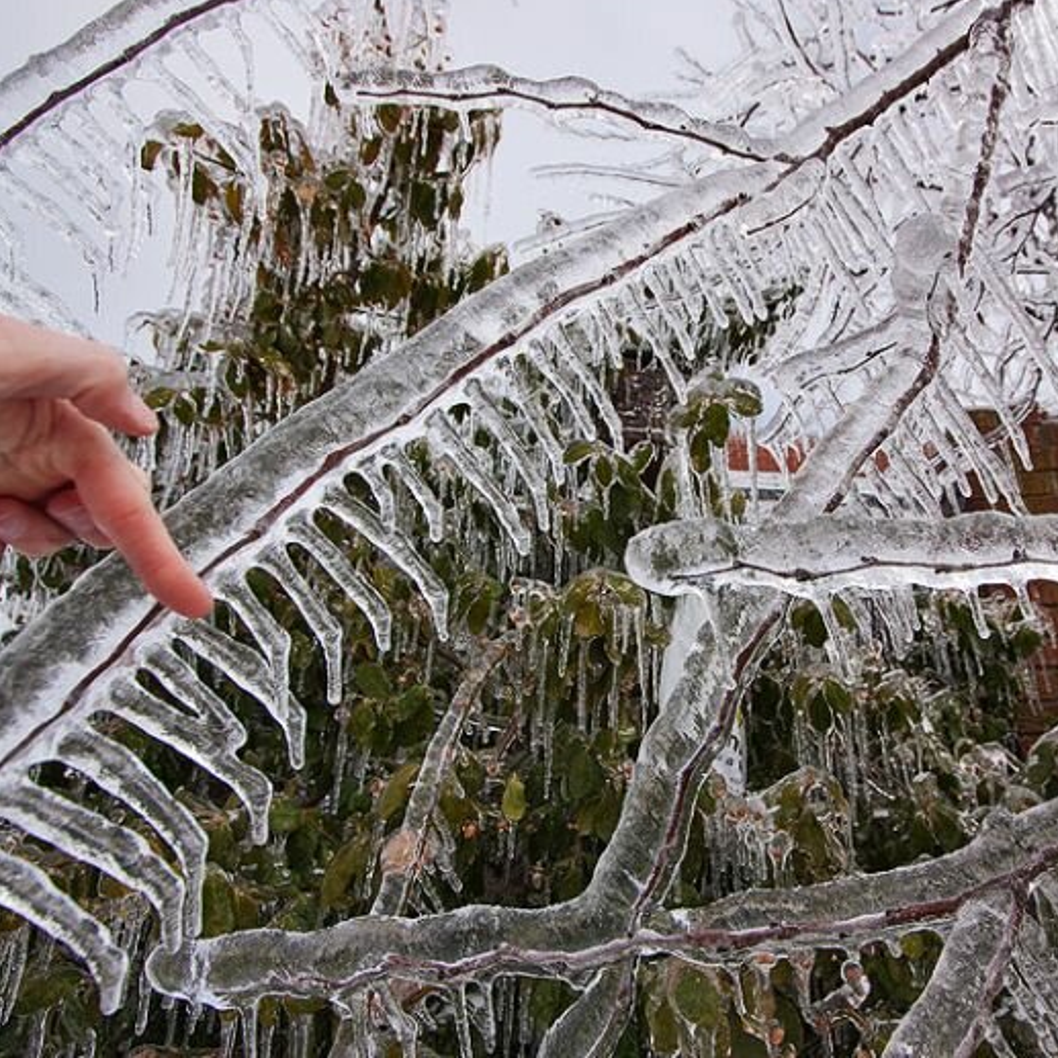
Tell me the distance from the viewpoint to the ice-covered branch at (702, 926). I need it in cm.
47.5 cm
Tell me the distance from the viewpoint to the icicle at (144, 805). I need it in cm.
35.3 cm
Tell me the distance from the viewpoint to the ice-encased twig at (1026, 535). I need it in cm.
40.9 cm
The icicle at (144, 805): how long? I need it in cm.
6.8 cm
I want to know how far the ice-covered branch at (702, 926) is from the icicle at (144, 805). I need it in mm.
226 mm
